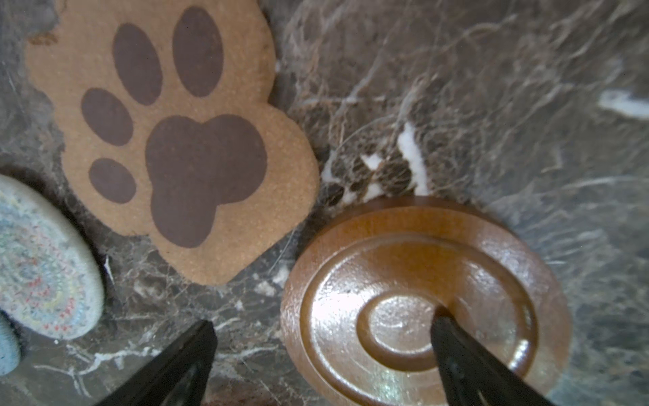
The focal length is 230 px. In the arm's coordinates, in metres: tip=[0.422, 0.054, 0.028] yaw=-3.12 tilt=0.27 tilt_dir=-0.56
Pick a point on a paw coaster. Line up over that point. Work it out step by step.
Paw coaster: pixel (168, 140)
Spot straight below the gripper: (324, 321)
Gap right in the image ≈ -0.064 m
Gap up in the image ≈ 0.070 m
Image right, in the arm's axes = (cos(yaw), sin(yaw)) = (cos(-3.12), sin(-3.12)) = (-1.000, -0.022)
Image up, in the arm's axes = (-sin(yaw), cos(yaw)) = (0.022, -1.000)
Move = gap right × image right + gap up × image up = -0.064 × (-1.000, -0.022) + 0.070 × (0.022, -1.000) = (0.066, -0.069) m
Goal = tip + move = (0.422, 0.054) + (0.066, -0.069) = (0.488, -0.015) m
Distance to move = √(0.066² + (-0.069)²) = 0.095 m
Lined up already (within 0.02 m)? 0.095 ≥ 0.02, so no
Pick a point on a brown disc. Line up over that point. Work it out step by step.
Brown disc: pixel (351, 281)
Spot straight below the gripper: (324, 321)
Gap right in the image ≈ 0.011 m
Gap up in the image ≈ 0.021 m
Image right, in the arm's axes = (cos(yaw), sin(yaw)) = (cos(-3.12), sin(-3.12)) = (-1.000, -0.022)
Image up, in the arm's axes = (-sin(yaw), cos(yaw)) = (0.022, -1.000)
Move = gap right × image right + gap up × image up = 0.011 × (-1.000, -0.022) + 0.021 × (0.022, -1.000) = (-0.011, -0.021) m
Goal = tip + move = (0.422, 0.054) + (-0.011, -0.021) = (0.411, 0.033) m
Distance to move = √((-0.011)² + (-0.021)²) = 0.024 m
Lined up already (within 0.02 m)? 0.024 ≥ 0.02, so no
